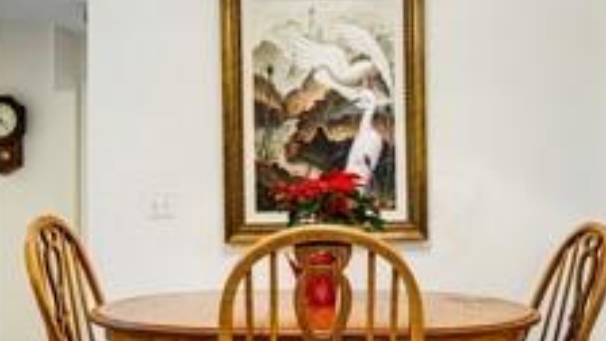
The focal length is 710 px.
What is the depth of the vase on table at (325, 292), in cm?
183.9
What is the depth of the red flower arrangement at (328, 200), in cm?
209.4
